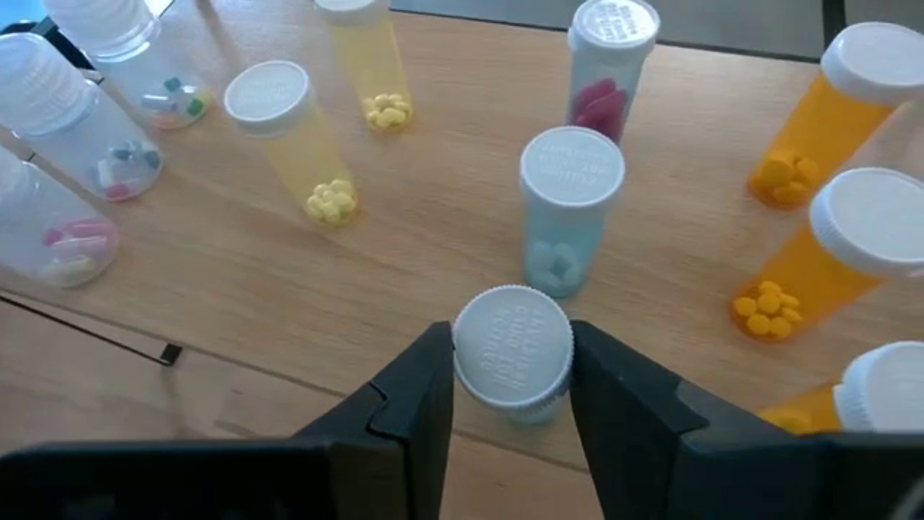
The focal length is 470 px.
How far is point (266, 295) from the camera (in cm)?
18.0
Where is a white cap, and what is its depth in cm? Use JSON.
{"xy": [871, 58], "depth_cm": 12.9}
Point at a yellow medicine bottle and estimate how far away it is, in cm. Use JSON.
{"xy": [855, 247], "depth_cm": 10.6}
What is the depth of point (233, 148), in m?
0.220
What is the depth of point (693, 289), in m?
0.168
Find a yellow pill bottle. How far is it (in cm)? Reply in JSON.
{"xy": [270, 103], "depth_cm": 13.9}
